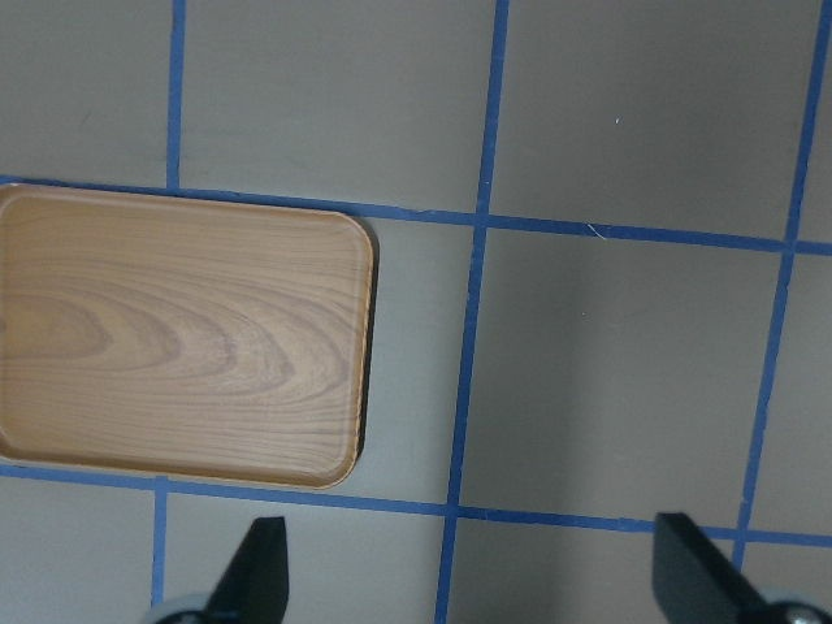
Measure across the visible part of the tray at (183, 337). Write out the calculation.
Actual span ≈ 22.4 cm
Edges: (165, 472), (190, 200)
Span in the image = √((190 − 165)² + (472 − 200)²) = 273 px
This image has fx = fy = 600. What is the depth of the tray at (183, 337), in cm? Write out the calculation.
Distance = focal length × actual span ÷ span in the image = 600 × 22.4 ÷ 273 = 49.2 cm
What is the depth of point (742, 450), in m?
0.493
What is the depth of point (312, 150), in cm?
46.8
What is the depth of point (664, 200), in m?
0.469
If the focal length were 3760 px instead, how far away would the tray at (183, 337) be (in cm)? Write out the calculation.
Distance = focal length × actual span ÷ span in the image = 3760 × 22.4 ÷ 273 = 308.5 cm
